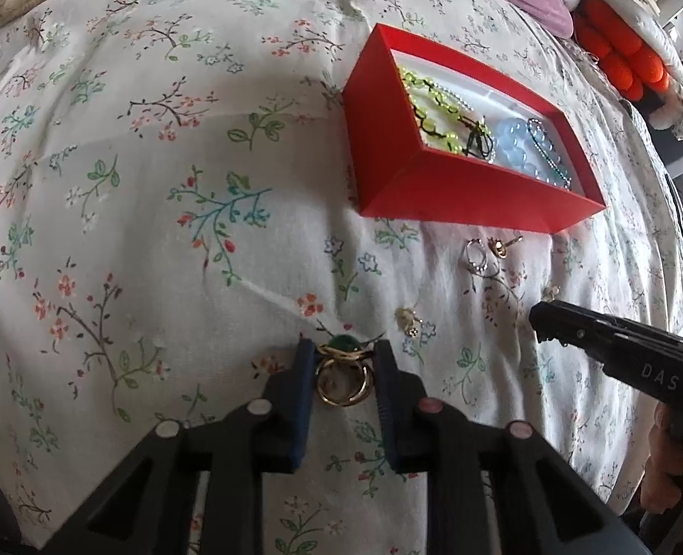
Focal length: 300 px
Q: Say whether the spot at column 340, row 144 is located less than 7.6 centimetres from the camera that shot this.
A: no
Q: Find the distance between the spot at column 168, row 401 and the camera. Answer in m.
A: roughly 0.098 metres
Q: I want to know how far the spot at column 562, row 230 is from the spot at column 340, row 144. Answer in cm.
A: roughly 19.8 centimetres
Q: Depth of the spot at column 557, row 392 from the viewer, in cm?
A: roughly 16.4 centimetres
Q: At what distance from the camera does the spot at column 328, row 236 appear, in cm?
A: roughly 13.7 centimetres
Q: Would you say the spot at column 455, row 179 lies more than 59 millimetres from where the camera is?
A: yes
